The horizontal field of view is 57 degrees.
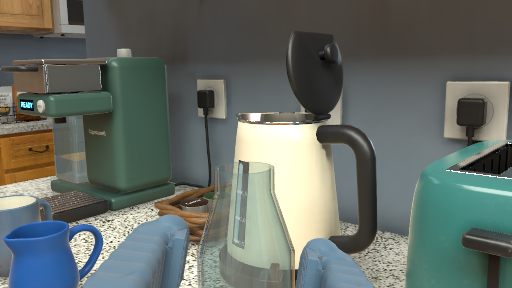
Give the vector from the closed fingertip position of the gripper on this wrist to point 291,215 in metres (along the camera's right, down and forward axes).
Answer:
(0.052, 0.010, 0.275)

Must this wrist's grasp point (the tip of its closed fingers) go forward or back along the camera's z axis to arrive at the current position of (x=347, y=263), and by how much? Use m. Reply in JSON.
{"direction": "back", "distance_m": 0.021}

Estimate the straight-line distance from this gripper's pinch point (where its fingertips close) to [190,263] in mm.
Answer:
402

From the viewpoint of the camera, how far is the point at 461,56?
67.5 cm

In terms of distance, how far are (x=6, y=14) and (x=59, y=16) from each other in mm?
282

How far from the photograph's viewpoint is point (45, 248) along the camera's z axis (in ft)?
1.67

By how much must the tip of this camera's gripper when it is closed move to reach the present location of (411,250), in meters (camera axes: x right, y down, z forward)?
(0.138, 0.012, 0.098)

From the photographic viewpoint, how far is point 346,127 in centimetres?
55.2

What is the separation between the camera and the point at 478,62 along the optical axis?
0.66m

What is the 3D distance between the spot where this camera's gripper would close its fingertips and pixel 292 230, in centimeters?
28.3

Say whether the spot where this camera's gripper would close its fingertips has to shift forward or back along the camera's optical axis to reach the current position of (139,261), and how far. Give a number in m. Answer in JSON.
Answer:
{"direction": "back", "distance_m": 0.086}

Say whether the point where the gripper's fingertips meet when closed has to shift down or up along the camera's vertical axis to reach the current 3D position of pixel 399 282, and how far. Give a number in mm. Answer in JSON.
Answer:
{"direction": "down", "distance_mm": 102}

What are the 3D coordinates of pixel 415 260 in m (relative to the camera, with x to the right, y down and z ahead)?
(0.131, 0.095, 0.384)

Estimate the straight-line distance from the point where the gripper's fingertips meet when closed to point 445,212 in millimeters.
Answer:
169

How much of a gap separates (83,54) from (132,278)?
338.8 centimetres

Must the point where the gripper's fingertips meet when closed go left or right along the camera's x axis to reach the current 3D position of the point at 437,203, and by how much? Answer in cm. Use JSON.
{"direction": "right", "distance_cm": 15.0}

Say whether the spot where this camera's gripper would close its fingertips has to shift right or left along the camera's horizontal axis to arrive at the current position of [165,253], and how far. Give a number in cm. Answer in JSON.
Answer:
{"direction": "left", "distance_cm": 4.1}

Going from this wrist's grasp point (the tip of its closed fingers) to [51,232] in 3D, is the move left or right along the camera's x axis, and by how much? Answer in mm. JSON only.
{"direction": "left", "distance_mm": 235}

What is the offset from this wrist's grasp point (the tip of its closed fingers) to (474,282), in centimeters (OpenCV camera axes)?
(17.0, 2.6, 5.4)

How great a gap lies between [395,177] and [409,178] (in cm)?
2.4
